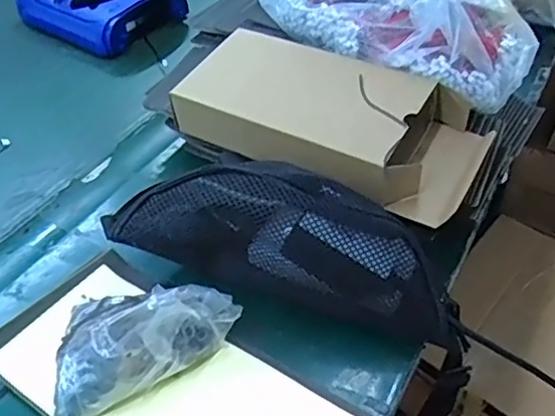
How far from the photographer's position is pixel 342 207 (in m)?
0.472

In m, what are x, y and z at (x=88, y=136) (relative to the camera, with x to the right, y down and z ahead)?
(-0.217, -0.083, 0.691)

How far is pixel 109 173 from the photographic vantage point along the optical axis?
649 millimetres

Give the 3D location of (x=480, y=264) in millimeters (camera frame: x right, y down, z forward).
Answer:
(375, 105, 1099)

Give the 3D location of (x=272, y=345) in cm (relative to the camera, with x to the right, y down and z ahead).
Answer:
(-0.4, 11.5, 50.5)

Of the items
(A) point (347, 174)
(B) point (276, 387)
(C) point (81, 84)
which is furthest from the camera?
(C) point (81, 84)

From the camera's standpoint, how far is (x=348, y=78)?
0.559 meters

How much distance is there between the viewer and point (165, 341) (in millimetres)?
439

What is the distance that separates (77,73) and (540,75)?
610 mm

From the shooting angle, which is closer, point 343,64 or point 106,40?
point 343,64

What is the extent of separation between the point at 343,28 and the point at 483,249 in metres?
0.657

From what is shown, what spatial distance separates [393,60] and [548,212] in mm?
936

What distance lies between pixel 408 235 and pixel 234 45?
271 millimetres

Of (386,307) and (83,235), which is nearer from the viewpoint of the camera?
(386,307)

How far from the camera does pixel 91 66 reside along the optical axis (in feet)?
2.719

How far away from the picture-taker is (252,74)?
22.57 inches

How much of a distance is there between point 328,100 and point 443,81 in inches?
4.37

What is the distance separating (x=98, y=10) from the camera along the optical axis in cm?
80.7

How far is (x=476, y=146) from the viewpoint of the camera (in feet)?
1.808

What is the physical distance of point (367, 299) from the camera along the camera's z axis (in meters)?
0.485

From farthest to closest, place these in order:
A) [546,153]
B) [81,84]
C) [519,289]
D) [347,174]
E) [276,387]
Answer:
[546,153]
[519,289]
[81,84]
[347,174]
[276,387]

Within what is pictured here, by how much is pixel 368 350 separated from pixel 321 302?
0.178ft

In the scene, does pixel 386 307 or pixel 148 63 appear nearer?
pixel 386 307
